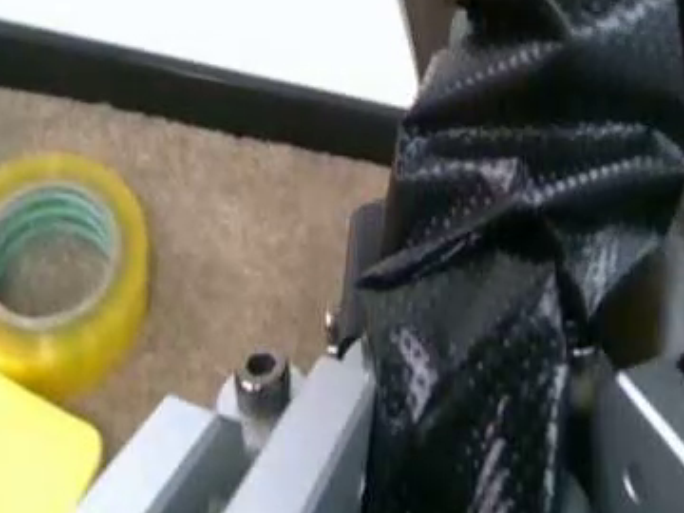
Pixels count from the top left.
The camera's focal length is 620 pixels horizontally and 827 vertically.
Input: depth of the point at [274, 189]
In cm, please.
Output: 51.0 cm
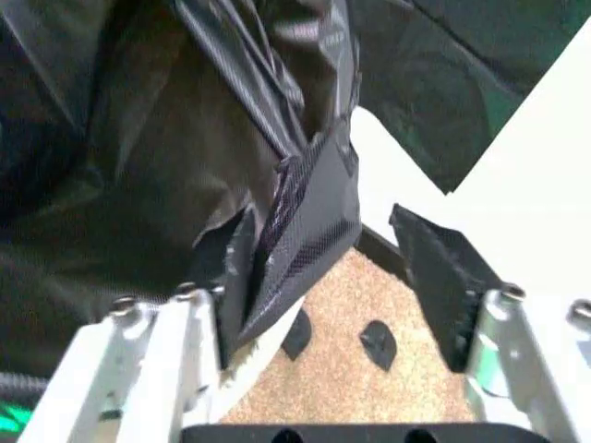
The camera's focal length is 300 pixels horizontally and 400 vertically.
Input: depth of the point at [529, 279]
In cm, please.
Output: 54.8 cm
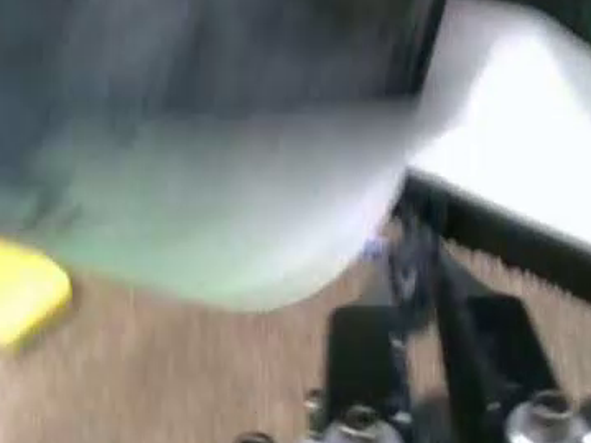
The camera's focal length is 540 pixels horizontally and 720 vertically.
Input: depth of the point at [552, 9]
In cm, please.
Output: 45.1 cm
